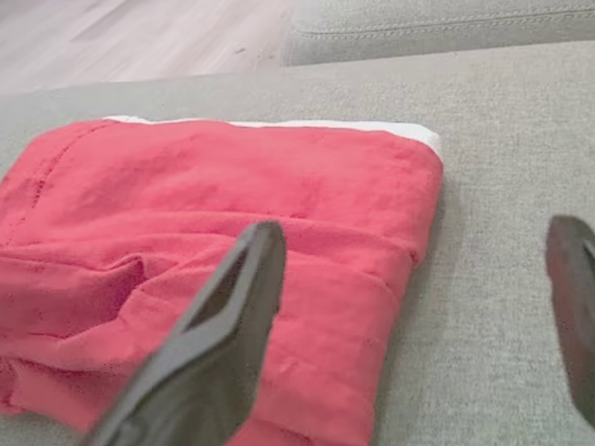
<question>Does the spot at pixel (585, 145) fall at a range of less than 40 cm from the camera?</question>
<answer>Yes</answer>
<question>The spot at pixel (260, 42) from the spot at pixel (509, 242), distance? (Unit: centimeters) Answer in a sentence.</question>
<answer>The direct distance between the spot at pixel (260, 42) and the spot at pixel (509, 242) works out to 139.3 cm.</answer>
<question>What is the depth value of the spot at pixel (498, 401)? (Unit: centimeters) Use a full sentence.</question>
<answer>The camera's distance to the spot at pixel (498, 401) comes out to 19.7 cm.</answer>
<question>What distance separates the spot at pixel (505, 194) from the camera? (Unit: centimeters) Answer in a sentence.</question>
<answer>The picture puts the spot at pixel (505, 194) at a depth of 26.7 cm.</answer>
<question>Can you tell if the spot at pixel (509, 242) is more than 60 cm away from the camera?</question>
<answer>No</answer>
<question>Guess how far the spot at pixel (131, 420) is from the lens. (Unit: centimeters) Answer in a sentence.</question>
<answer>Looking through the camera, the spot at pixel (131, 420) is about 7.5 cm away.</answer>
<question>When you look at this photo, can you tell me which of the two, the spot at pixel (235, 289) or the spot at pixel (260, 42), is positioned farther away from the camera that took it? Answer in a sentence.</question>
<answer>In terms of distance to the camera, between the spot at pixel (235, 289) and the spot at pixel (260, 42) the larger belongs to the spot at pixel (260, 42).</answer>
